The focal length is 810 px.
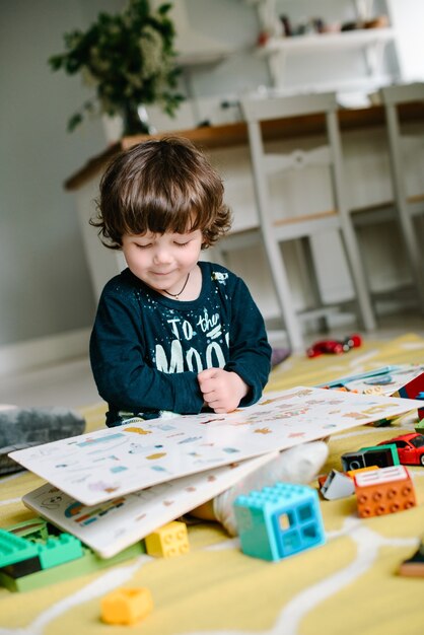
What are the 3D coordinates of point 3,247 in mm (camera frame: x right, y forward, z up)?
(-1076, 4176, 364)

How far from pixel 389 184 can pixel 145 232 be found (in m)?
2.43

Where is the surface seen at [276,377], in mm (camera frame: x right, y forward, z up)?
(165, 2072, -155)

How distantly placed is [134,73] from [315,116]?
638 mm

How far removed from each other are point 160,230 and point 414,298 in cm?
192

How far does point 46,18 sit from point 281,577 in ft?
13.3

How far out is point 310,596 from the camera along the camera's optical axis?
67cm

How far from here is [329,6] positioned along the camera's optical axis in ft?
14.3

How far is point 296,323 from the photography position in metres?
2.71

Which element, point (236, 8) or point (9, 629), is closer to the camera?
point (9, 629)

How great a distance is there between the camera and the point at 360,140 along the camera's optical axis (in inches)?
129

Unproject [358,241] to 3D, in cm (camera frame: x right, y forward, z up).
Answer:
(64, 350, 33)

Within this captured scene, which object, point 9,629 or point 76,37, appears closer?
point 9,629

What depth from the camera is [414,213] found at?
293 centimetres

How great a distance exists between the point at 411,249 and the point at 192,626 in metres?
2.44

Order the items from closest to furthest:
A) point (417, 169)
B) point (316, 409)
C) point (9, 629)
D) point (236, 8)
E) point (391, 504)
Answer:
point (9, 629)
point (391, 504)
point (316, 409)
point (417, 169)
point (236, 8)

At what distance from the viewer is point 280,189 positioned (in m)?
3.17

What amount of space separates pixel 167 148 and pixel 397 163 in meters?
1.87

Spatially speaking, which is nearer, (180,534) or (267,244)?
(180,534)

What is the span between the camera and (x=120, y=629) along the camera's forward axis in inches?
26.3

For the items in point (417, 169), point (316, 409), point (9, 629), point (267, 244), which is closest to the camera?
point (9, 629)

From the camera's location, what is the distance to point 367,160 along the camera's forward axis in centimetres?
330

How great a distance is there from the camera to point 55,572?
0.82 meters
